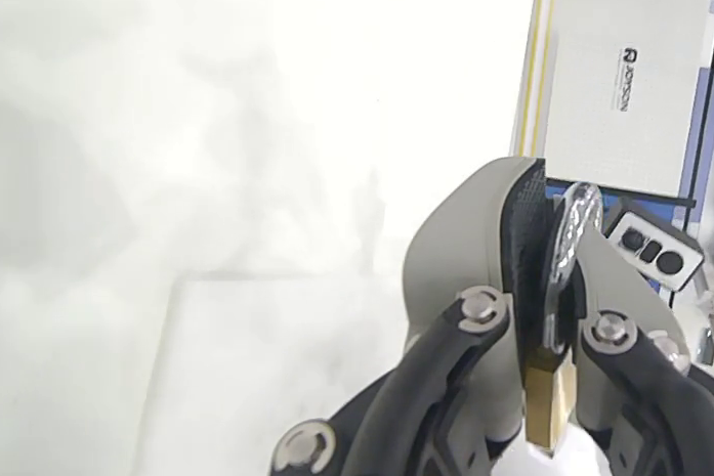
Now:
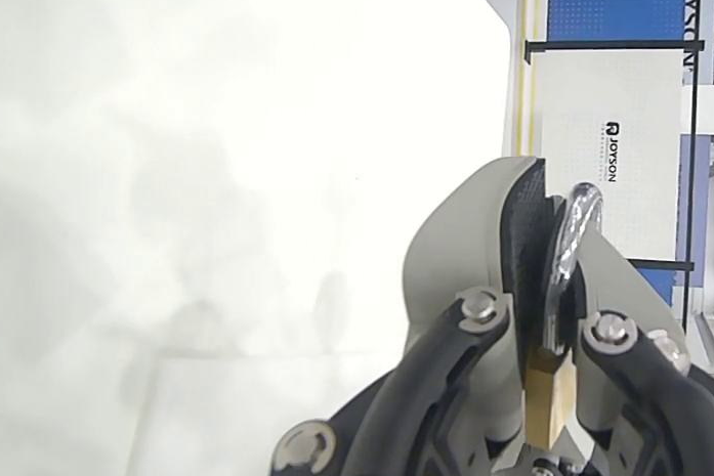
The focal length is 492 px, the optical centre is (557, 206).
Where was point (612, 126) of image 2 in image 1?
[629, 52]
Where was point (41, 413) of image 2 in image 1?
[64, 333]
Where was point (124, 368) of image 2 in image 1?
[146, 288]
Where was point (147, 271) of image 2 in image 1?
[166, 192]
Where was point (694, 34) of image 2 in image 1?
out of view
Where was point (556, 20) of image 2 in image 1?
out of view
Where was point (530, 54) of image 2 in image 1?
out of view
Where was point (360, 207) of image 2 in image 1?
[379, 129]
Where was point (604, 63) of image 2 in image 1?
out of view
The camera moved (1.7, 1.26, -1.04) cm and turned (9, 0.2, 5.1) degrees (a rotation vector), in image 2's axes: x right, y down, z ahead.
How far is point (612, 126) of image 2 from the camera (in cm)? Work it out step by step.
Same point in image 1: (629, 52)
Lens distortion: small
Corrected for the turn = (629, 52) rotated by (-9, -0.2, -5.1) degrees = (615, 128)
Disparity in x = 615 − 612 = 3 px, too small to triangulate
Depth by eye ≈ 331.3 cm
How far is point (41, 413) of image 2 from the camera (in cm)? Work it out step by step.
Same point in image 1: (64, 333)
Lens distortion: too large to triangulate
Depth by eye ≈ 17.8 cm
